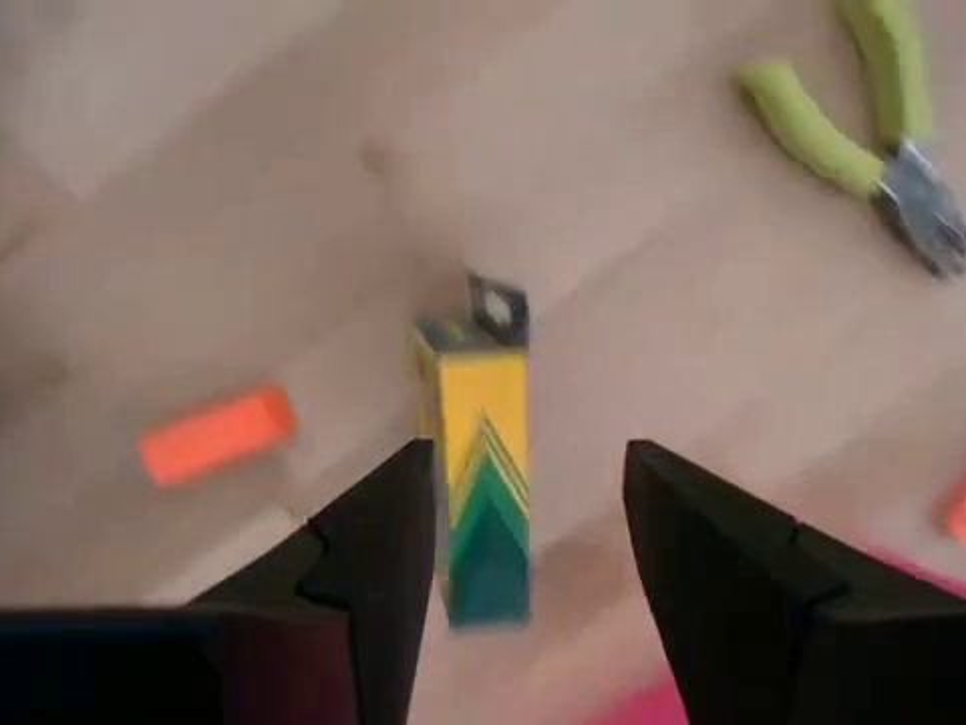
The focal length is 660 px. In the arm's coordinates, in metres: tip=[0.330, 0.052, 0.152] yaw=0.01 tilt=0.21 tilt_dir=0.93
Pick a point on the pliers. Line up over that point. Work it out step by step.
Pliers: at (894, 182)
Spot straight below the gripper: (474, 361)
Gap right in the image ≈ 0.183 m
Gap up in the image ≈ 0.059 m
Image right, in the arm's axes = (cos(yaw), sin(yaw)) = (cos(0.01), sin(0.01)) = (1.000, 0.010)
Image up, in the arm's axes = (-sin(yaw), cos(yaw)) = (-0.010, 1.000)
Move = gap right × image right + gap up × image up = 0.183 × (1.000, 0.010) + 0.059 × (-0.010, 1.000) = (0.182, 0.061) m
Target = tip + move = (0.330, 0.052) + (0.182, 0.061) = (0.512, 0.113) m
Distance to move = √(0.182² + 0.061²) = 0.192 m
Lined up to begin with (within 0.02 m)? 0.192 ≥ 0.02, so no
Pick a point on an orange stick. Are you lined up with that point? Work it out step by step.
Orange stick: at (242, 425)
Spot straight below the gripper: (474, 361)
Gap right in the image ≈ -0.085 m
Gap up in the image ≈ -0.037 m
Image right, in the arm's axes = (cos(yaw), sin(yaw)) = (cos(0.01), sin(0.01)) = (1.000, 0.010)
Image up, in the arm's axes = (-sin(yaw), cos(yaw)) = (-0.010, 1.000)
Move = gap right × image right + gap up × image up = -0.085 × (1.000, 0.010) + (-0.037) × (-0.010, 1.000) = (-0.085, -0.038) m
Target = tip + move = (0.330, 0.052) + (-0.085, -0.038) = (0.245, 0.014) m
Distance to move = √((-0.085)² + (-0.038)²) = 0.093 m
Lined up (within 0.02 m)? 0.093 ≥ 0.02, so no
